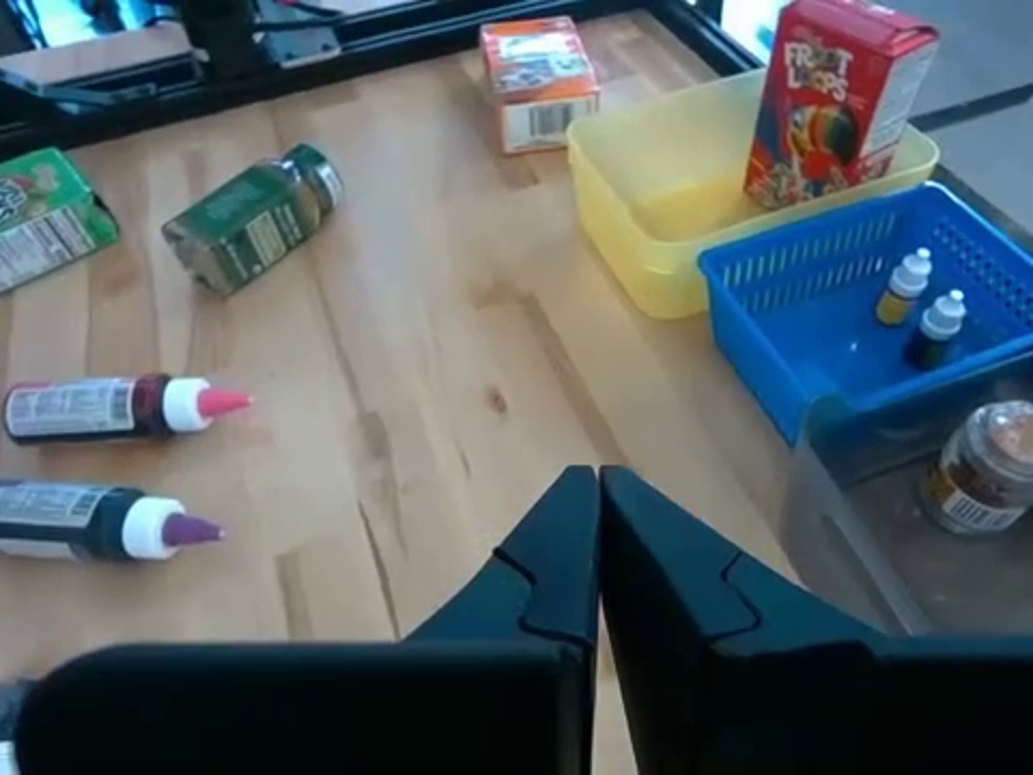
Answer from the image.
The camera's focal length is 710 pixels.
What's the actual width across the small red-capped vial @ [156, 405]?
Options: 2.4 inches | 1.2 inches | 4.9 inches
1.2 inches
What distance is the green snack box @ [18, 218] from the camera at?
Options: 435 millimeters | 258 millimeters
435 millimeters
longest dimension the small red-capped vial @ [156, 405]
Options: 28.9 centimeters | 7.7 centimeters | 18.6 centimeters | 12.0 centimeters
12.0 centimeters
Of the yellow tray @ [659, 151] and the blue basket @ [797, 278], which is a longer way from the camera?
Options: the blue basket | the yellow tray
the yellow tray
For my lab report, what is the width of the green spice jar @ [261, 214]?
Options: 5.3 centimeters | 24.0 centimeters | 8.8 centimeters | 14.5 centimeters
5.3 centimeters
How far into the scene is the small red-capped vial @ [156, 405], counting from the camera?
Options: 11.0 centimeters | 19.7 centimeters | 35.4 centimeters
35.4 centimeters
